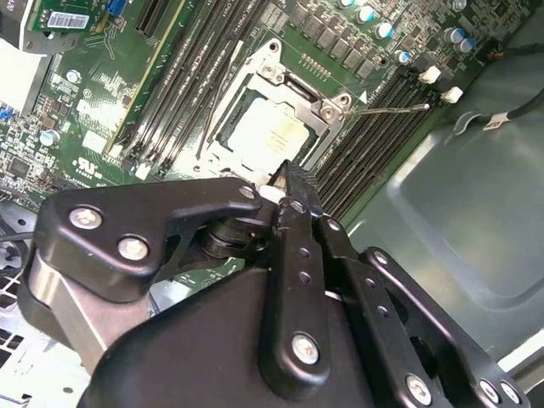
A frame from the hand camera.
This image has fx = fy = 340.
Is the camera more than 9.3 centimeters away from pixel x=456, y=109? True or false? true
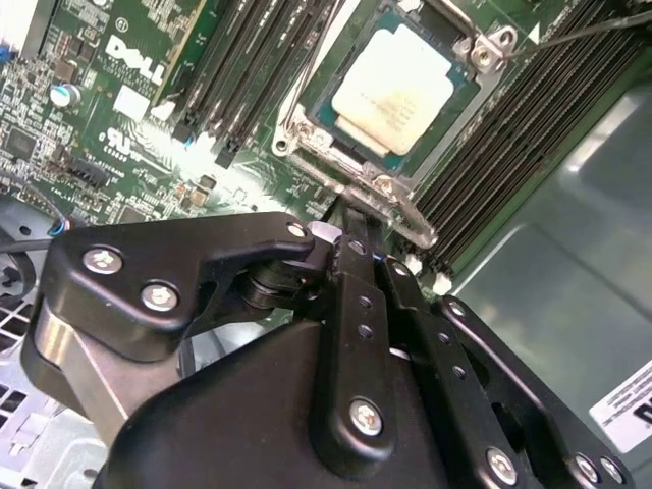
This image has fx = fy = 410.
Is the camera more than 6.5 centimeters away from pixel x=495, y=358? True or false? true
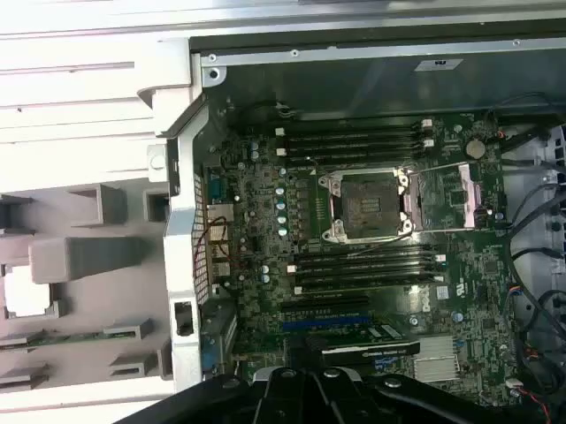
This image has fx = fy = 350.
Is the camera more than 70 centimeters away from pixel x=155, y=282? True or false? false
